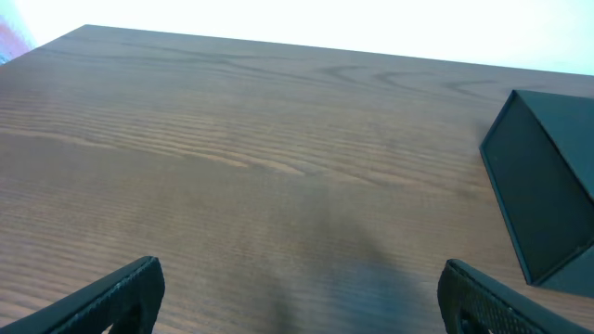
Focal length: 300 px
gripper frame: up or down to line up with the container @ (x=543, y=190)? Down.
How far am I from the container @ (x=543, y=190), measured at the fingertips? 24.9 cm.
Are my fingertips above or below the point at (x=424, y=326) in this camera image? Above.
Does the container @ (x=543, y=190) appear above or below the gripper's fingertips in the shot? Above.
